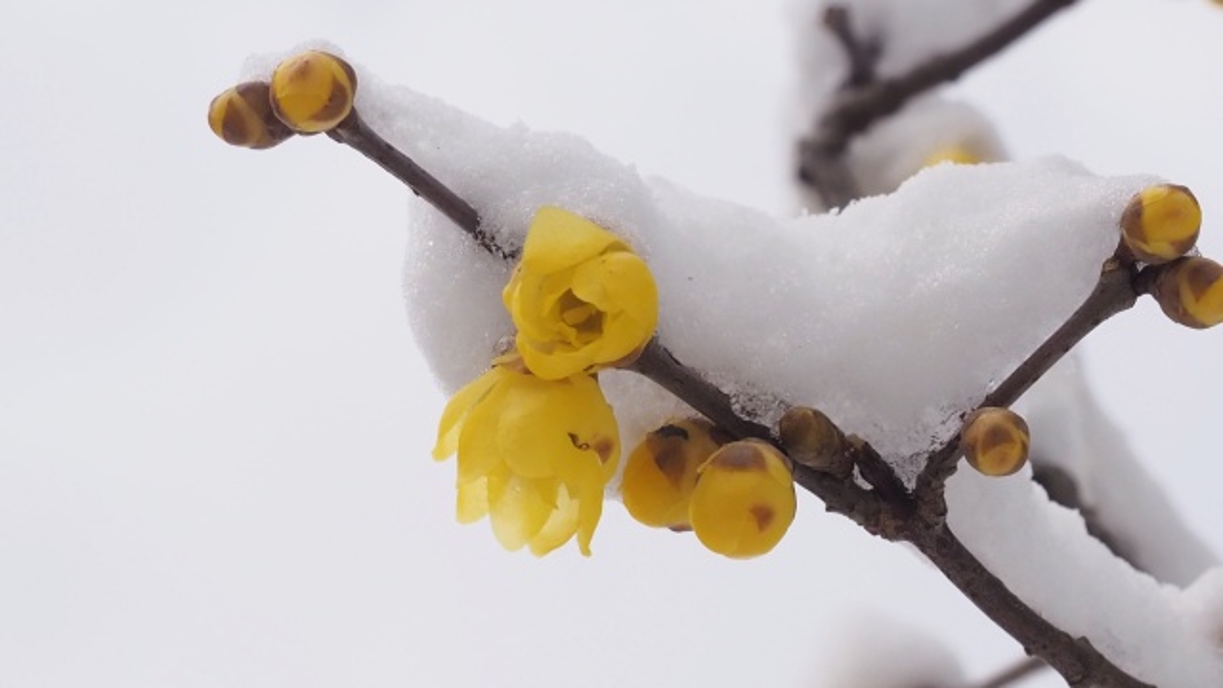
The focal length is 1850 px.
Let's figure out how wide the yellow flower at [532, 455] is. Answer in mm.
20 millimeters
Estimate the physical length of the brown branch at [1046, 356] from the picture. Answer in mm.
32 millimeters
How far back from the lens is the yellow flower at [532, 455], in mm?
170 millimeters
